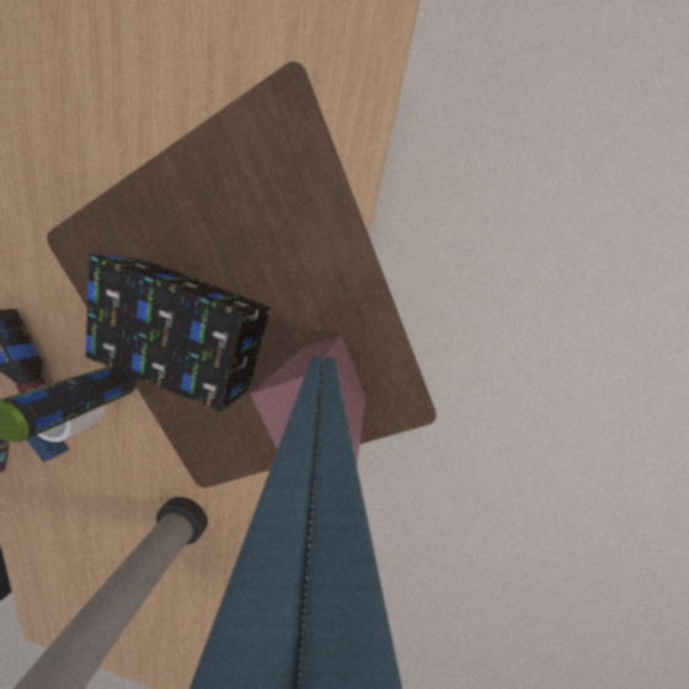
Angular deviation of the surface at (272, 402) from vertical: 90 deg
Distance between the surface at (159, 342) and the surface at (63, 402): 14.9 centimetres
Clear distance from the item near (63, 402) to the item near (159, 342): 4.4 centimetres
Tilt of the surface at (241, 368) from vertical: 0 deg
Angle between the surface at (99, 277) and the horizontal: 0 deg
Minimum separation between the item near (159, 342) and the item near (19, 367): 18.1 centimetres
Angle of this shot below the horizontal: 74 deg
